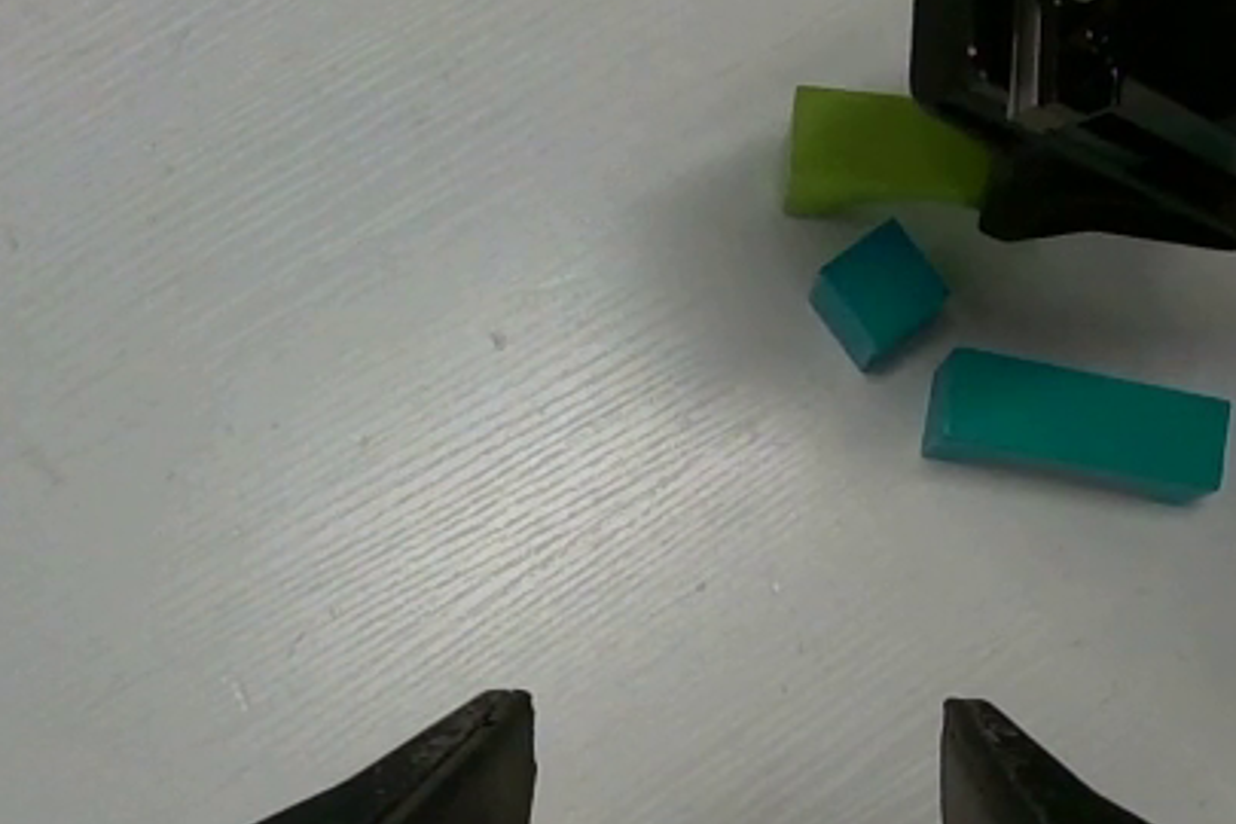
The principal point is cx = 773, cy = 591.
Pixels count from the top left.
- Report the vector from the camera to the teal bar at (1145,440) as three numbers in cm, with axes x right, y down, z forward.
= [9.6, -3.9, 30.9]
